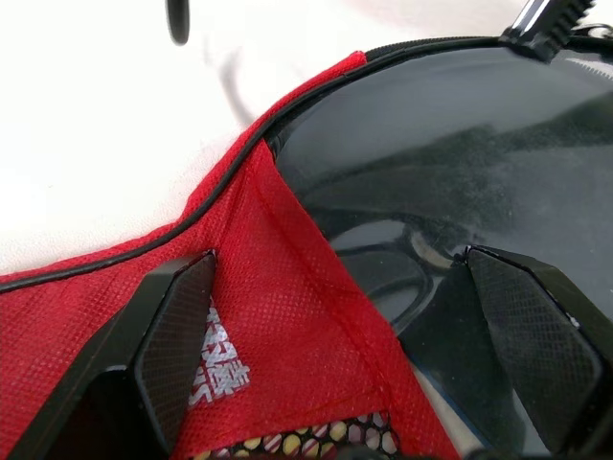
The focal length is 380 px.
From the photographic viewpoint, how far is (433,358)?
90mm

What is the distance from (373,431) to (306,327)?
0.027m

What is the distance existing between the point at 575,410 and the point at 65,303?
0.107 metres

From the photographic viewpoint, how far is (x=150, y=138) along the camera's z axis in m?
0.127

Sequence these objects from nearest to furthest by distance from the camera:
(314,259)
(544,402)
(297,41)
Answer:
(544,402) < (314,259) < (297,41)

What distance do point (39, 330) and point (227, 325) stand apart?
0.139ft

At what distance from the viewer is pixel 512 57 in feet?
0.446

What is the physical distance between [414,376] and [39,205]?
11.4 cm

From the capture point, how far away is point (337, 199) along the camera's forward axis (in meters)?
0.109

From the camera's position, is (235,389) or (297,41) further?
(297,41)

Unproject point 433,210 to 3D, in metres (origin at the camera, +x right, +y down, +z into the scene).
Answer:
(0.038, -0.006, 0.108)

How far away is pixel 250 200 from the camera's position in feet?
0.355

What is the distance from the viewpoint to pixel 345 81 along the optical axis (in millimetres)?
123

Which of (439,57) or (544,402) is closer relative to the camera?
(544,402)

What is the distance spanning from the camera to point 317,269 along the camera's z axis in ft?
0.319

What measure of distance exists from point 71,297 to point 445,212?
0.101m

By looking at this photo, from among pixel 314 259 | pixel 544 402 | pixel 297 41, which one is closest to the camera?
pixel 544 402

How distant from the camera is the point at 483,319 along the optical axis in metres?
0.095

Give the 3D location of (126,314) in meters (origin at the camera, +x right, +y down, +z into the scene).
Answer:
(-0.031, 0.015, 0.067)

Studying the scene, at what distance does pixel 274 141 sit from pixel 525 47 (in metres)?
0.102

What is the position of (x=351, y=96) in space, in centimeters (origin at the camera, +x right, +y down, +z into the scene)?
(1.6, -4.3, 12.2)

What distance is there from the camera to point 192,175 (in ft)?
0.398

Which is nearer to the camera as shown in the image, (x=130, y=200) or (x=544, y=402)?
(x=544, y=402)
